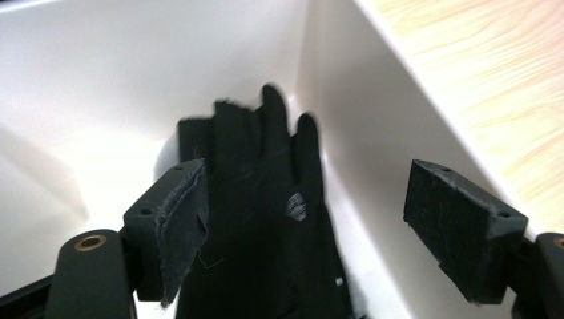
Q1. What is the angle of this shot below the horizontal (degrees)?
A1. 68 deg

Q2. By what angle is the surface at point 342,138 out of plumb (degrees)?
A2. 11 deg

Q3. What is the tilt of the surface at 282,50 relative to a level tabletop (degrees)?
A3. 82 deg

